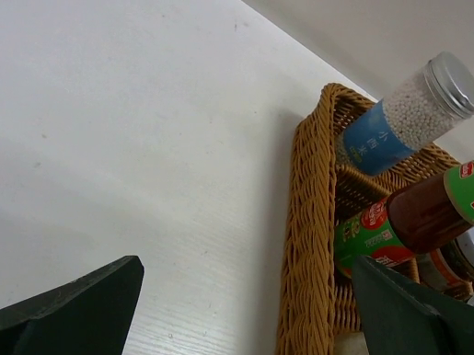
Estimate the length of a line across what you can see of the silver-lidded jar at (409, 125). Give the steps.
Real size ≈ 5.4 cm
Endpoints: (388, 95), (423, 145)
Apparent size = sqrt((423 - 388)^2 + (145 - 95)^2) = 61 px
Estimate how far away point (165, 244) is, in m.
0.263
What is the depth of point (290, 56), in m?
0.476
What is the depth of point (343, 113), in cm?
40.0
